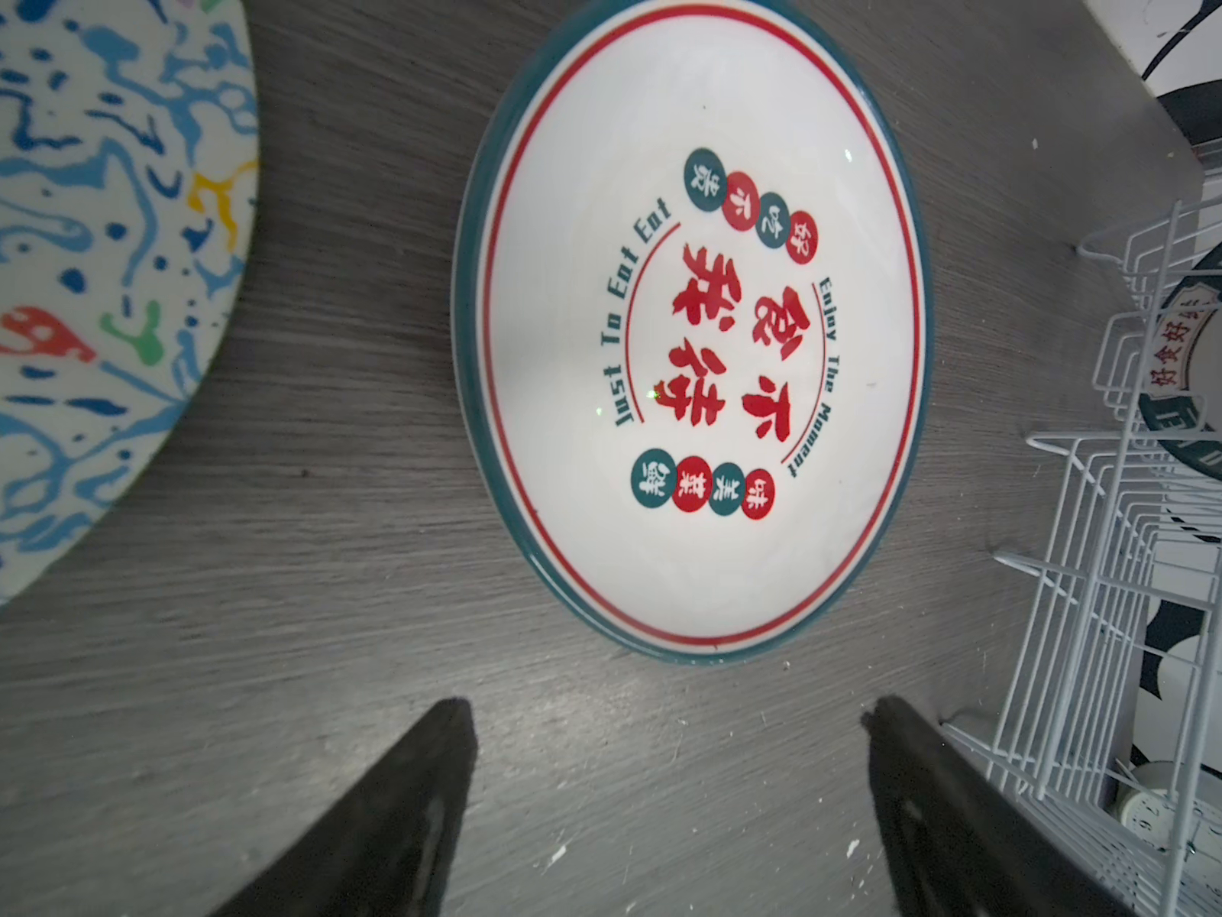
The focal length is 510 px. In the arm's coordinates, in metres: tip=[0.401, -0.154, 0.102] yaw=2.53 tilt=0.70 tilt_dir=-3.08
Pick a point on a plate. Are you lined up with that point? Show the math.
Plate: pixel (694, 297)
Where the gripper would land if it went straight down: (510, 591)
Error right in the image ≈ 0.058 m
Error up in the image ≈ 0.092 m
Image right, in the arm's axes = (cos(yaw), sin(yaw)) = (cos(2.53), sin(2.53)) = (-0.819, 0.574)
Image up, in the arm's axes = (-sin(yaw), cos(yaw)) = (-0.574, -0.819)
Move = error right × image right + error up × image up = 0.058 × (-0.819, 0.574) + 0.092 × (-0.574, -0.819) = (-0.100, -0.042) m
Target = tip + move = (0.401, -0.154) + (-0.100, -0.042) = (0.301, -0.196) m
Length of the move = √((-0.100)² + (-0.042)²) = 0.108 m
Lined up (within 0.02 m)? 0.108 ≥ 0.02, so no
